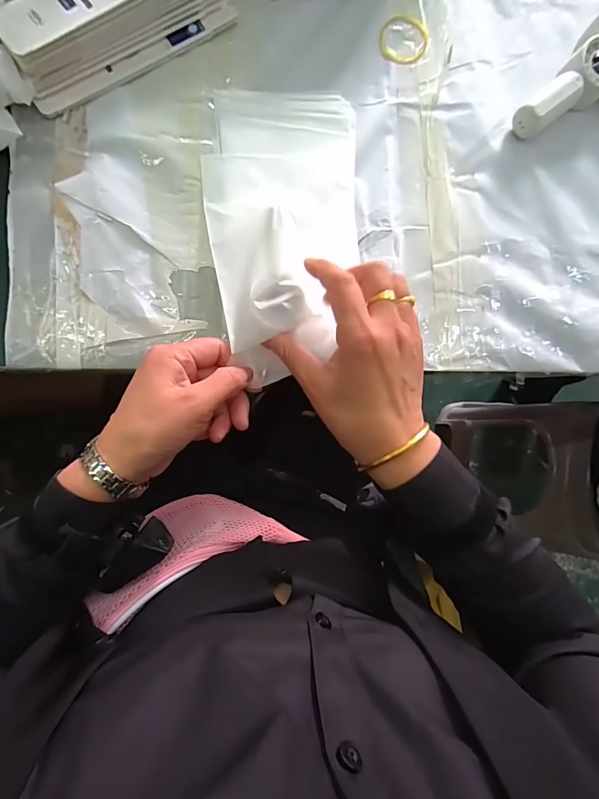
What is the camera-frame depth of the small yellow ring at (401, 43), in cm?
39.2
